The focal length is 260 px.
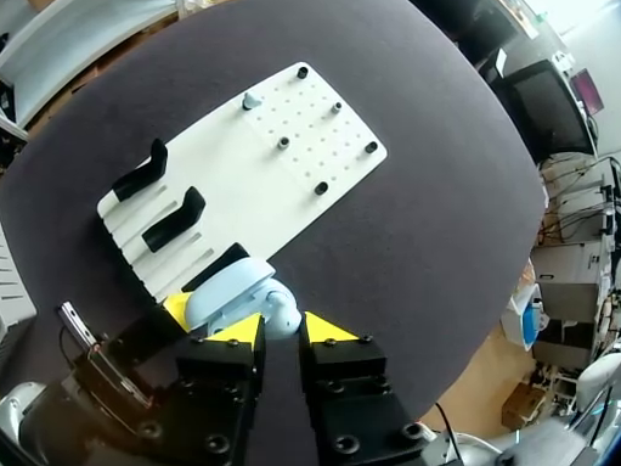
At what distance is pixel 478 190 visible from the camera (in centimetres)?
33.3

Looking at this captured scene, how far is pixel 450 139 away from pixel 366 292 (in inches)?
10.14

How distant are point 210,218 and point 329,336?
18.2 centimetres

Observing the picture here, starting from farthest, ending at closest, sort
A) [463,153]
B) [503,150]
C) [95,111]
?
[503,150] → [463,153] → [95,111]

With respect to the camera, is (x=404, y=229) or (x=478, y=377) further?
(x=478, y=377)

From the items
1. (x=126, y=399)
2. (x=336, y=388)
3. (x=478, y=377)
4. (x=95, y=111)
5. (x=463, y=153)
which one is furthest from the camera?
(x=478, y=377)

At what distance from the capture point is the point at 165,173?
0.729 ft

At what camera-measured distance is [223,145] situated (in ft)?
0.784

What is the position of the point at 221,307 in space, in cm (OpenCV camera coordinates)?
(-3.7, 3.2, 10.2)

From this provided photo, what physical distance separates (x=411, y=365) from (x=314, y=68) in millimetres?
399

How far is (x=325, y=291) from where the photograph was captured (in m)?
0.260

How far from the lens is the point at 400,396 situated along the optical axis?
0.276m

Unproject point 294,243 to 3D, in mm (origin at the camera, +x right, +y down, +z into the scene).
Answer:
(-16, 11, 256)

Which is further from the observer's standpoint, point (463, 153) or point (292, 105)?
point (463, 153)

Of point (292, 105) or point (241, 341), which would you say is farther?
point (292, 105)

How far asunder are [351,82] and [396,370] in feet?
1.217

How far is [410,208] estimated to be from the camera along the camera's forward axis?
29.5cm

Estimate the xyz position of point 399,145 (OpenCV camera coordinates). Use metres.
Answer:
(0.114, -0.109, 0.299)

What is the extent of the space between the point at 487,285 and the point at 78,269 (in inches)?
21.62

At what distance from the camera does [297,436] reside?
0.239 m

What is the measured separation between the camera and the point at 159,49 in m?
0.233

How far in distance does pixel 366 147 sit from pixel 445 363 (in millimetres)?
312

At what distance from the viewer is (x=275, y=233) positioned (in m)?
0.246
